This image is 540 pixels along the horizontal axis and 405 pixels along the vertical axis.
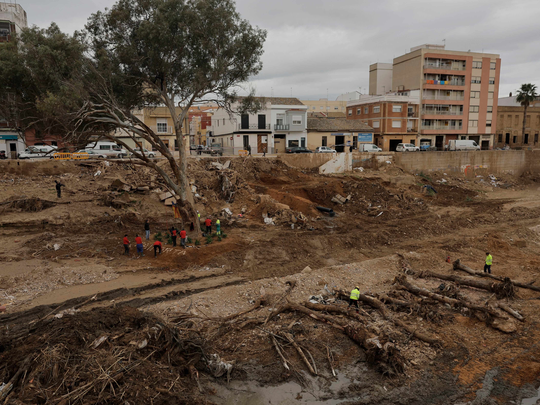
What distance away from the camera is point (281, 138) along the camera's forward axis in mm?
49771

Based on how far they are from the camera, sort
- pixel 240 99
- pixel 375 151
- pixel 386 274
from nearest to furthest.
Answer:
pixel 386 274
pixel 240 99
pixel 375 151

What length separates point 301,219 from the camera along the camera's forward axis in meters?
23.2

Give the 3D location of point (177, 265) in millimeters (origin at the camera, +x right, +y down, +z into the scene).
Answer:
(-4096, 2802, 16677)

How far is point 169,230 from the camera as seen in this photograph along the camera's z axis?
21395 millimetres

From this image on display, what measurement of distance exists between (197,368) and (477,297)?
35.7 feet

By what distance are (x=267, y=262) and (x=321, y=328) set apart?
6.39 metres

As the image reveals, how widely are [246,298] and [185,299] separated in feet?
6.97

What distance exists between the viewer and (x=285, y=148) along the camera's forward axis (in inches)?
1933

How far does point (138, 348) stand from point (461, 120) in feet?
204

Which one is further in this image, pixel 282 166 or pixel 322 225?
pixel 282 166

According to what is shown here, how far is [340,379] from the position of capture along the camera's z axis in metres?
9.55

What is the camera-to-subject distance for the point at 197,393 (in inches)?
335

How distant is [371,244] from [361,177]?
14.2m

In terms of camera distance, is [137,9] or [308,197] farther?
[308,197]

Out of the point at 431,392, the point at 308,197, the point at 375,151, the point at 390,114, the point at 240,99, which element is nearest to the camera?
the point at 431,392

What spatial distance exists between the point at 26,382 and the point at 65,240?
12462mm

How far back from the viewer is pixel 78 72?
1620 centimetres

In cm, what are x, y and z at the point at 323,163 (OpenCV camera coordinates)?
(513, -371, 3580)

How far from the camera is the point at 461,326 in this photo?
467 inches

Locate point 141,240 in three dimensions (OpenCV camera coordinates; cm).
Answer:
(-633, 186, 1857)

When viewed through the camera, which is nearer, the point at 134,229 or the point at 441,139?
the point at 134,229

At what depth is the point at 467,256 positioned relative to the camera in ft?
62.9
